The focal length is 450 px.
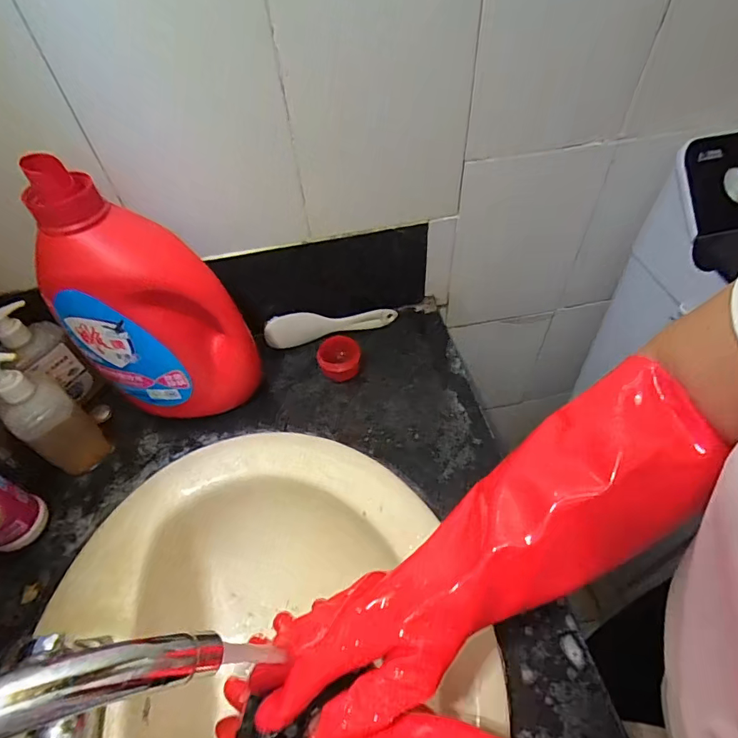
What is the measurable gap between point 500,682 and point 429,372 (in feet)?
1.18

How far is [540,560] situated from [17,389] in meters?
0.54

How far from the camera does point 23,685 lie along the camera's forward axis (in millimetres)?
178

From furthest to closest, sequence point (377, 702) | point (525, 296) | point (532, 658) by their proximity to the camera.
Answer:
point (525, 296) > point (532, 658) > point (377, 702)

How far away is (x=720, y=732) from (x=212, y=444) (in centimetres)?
51.2

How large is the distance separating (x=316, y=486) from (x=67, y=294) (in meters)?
0.33

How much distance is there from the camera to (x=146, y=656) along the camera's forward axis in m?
0.21

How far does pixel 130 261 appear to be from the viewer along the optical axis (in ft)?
1.43

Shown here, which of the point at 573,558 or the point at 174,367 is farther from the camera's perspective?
the point at 174,367

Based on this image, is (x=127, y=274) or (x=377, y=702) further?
(x=127, y=274)

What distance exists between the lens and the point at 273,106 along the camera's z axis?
47.3 centimetres

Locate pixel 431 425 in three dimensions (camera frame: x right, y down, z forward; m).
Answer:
(0.079, 0.072, 0.579)

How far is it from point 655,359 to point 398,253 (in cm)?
40.8

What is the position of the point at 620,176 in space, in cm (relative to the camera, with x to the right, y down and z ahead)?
(35.2, -27.1, 63.4)

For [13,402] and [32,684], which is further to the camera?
[13,402]

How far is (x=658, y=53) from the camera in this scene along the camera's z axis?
514 millimetres

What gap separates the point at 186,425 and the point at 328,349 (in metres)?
0.21

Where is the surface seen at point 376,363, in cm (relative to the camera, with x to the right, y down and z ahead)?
(1.0, -0.7, 63.6)

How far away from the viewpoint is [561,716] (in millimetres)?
391

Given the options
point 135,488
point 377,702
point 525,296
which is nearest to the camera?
point 377,702

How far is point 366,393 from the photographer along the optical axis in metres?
0.61

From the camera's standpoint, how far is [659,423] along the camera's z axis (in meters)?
0.29

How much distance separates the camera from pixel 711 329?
0.917 feet
